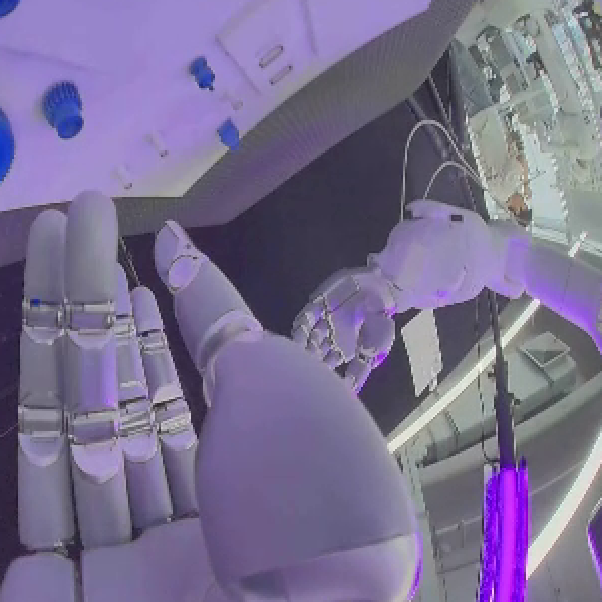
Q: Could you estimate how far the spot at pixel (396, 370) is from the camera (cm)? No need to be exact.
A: About 123 cm
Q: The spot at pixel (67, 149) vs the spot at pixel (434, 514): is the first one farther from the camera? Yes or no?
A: No
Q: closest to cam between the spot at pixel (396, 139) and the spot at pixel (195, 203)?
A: The spot at pixel (195, 203)
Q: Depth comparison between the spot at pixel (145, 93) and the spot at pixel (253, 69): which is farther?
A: The spot at pixel (253, 69)
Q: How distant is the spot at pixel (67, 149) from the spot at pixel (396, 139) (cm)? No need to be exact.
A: About 82 cm
